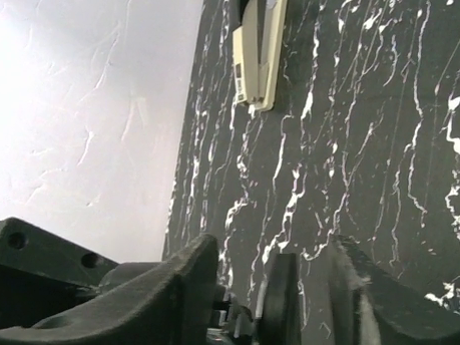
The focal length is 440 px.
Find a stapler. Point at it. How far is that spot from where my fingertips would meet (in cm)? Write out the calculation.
Where the fingertips would meet: at (269, 244), depth: about 14.9 cm
Stapler: at (261, 0), depth: about 48.6 cm
Forward = object depth - fingertip depth = 48.6 - 14.9 = 33.7 cm
Right of the fingertips: about -2.7 cm
Down from the fingertips: about -23.3 cm
Straight-line distance = sqrt(forward^2 + right^2 + down^2) = sqrt(33.7^2 + (-2.7)^2 + (-23.3)^2) = 41.1 cm
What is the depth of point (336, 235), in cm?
37.2
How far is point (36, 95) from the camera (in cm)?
66.7
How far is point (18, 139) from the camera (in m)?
0.66
